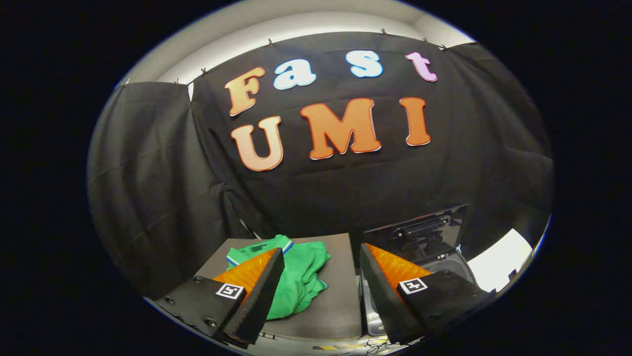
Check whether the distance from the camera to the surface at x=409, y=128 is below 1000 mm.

yep

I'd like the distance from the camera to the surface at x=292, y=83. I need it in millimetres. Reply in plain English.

Approximately 720 mm.

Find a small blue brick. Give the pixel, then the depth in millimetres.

No small blue brick in view, so I can't say.

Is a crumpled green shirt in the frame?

yep

